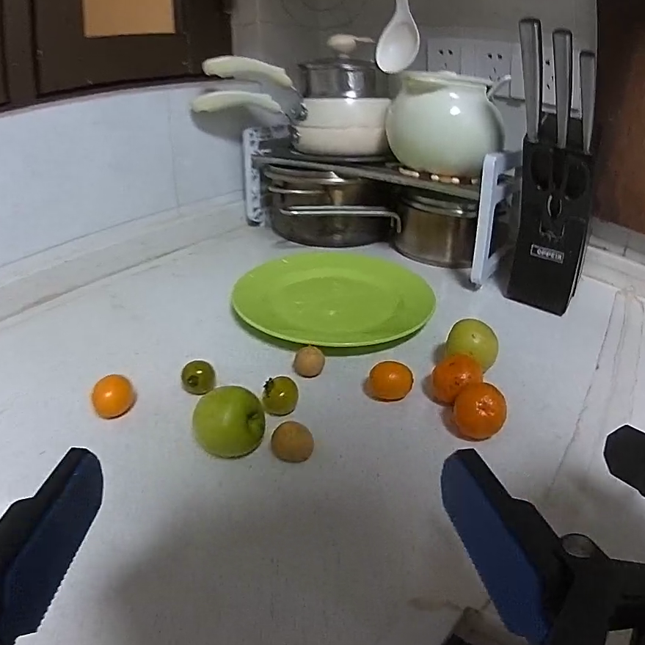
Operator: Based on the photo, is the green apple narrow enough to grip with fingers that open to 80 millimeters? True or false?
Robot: true
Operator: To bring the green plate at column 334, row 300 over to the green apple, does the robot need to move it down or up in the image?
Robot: down
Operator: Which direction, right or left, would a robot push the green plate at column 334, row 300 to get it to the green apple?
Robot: left
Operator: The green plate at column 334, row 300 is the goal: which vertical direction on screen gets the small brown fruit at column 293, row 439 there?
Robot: up
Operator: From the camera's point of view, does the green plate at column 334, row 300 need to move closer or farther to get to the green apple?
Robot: closer
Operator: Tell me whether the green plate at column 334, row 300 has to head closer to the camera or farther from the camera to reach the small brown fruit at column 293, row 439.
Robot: closer
